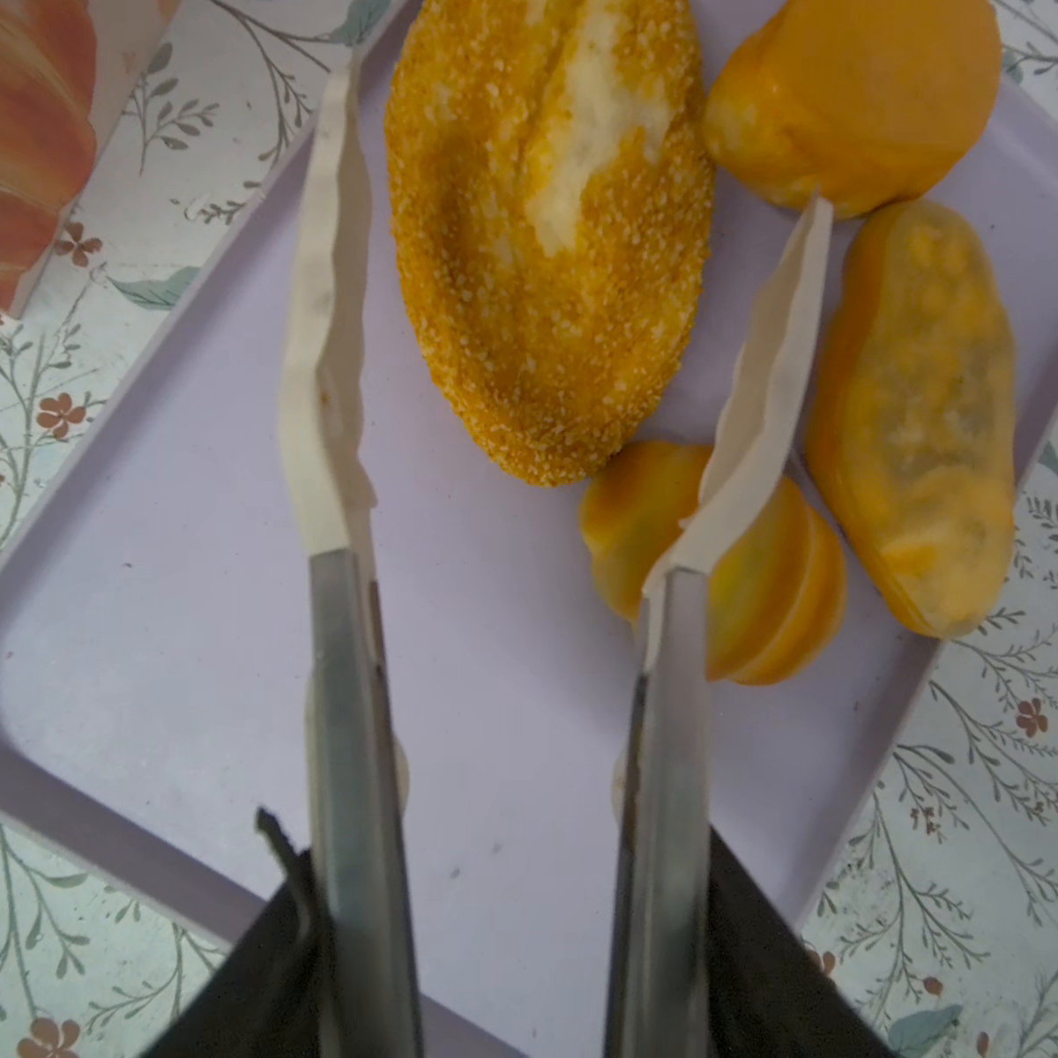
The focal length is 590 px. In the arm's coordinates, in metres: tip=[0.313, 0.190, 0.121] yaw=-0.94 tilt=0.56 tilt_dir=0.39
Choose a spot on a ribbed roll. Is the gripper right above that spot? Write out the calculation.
Ribbed roll: pixel (780, 588)
Where the gripper would land: (470, 703)
Offset right in the picture: about 0.082 m
Offset up in the picture: about 0.036 m
Picture right, in the arm's axes = (cos(yaw), sin(yaw)) = (cos(-0.94), sin(-0.94)) = (0.590, -0.808)
Picture up, in the arm's axes = (-sin(yaw), cos(yaw)) = (0.808, 0.590)
Move = offset right * picture right + offset up * picture up = 0.082 * (0.590, -0.808) + 0.036 * (0.808, 0.590) = (0.077, -0.045) m
Target = tip + move = (0.313, 0.190) + (0.077, -0.045) = (0.390, 0.145) m
Distance to move = sqrt(0.077^2 + (-0.045)^2) = 0.089 m
Lined up (within 0.02 m)? 0.089 >= 0.02, so no
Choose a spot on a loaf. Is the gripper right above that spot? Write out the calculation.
Loaf: pixel (551, 240)
Where the gripper would land: (470, 703)
Offset right in the picture: about 0.016 m
Offset up in the picture: about 0.121 m
Picture right, in the arm's axes = (cos(yaw), sin(yaw)) = (cos(-0.94), sin(-0.94)) = (0.590, -0.808)
Picture up, in the arm's axes = (-sin(yaw), cos(yaw)) = (0.808, 0.590)
Move = offset right * picture right + offset up * picture up = 0.016 * (0.590, -0.808) + 0.121 * (0.808, 0.590) = (0.107, 0.058) m
Target = tip + move = (0.313, 0.190) + (0.107, 0.058) = (0.420, 0.248) m
Distance to move = sqrt(0.107^2 + 0.058^2) = 0.122 m
Lined up (within 0.02 m)? 0.122 >= 0.02, so no
